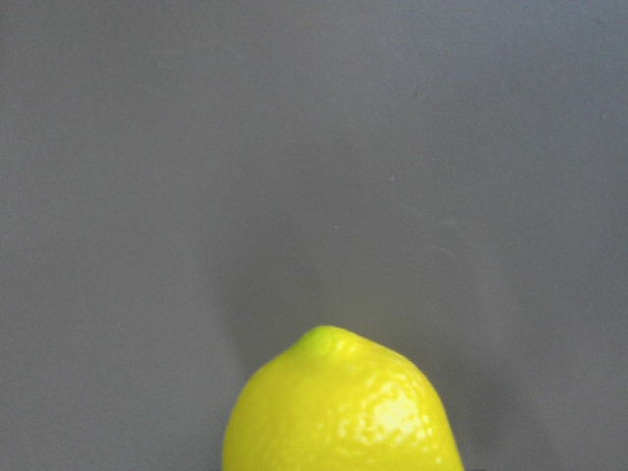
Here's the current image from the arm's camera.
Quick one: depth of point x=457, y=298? 161 millimeters
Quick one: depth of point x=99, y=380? 160 millimeters
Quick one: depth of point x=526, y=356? 162 millimeters
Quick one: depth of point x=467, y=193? 160 millimeters
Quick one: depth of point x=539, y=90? 159 millimeters
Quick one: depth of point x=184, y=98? 158 millimeters
